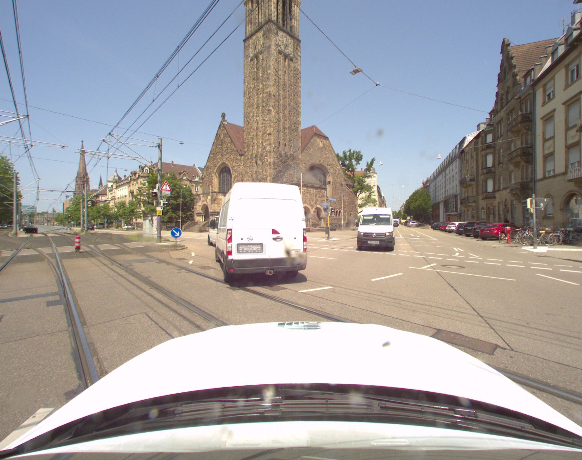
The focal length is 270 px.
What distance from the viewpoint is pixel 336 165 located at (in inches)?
2203

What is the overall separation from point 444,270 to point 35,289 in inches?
439

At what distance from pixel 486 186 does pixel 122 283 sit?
46.3m

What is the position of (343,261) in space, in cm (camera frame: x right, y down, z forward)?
(202, 120, 1045)

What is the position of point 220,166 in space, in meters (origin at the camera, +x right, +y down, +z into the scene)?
(-13.64, -12.26, 51.83)

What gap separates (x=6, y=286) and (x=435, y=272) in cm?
1157

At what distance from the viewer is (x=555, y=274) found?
7.95 meters

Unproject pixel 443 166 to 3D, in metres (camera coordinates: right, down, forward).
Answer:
(44.63, -18.30, 77.41)

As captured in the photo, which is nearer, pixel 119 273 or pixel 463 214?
pixel 119 273

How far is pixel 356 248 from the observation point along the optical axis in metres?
16.2

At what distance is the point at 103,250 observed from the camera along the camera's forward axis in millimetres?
15713

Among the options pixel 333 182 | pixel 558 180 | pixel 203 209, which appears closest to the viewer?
pixel 558 180

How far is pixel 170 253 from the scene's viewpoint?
535 inches

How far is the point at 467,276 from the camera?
24.6 feet

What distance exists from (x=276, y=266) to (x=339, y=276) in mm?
2094

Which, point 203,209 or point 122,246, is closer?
point 122,246

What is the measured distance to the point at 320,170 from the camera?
175 feet

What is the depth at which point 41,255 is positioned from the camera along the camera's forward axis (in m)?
13.4

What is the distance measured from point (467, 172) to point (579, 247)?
41.6 m

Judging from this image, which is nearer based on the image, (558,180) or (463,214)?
(558,180)

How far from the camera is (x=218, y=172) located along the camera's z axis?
52.7 m

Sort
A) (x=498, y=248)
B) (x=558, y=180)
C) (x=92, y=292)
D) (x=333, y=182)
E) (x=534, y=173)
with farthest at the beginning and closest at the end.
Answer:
(x=333, y=182) → (x=534, y=173) → (x=558, y=180) → (x=498, y=248) → (x=92, y=292)

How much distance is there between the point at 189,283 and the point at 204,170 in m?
52.9
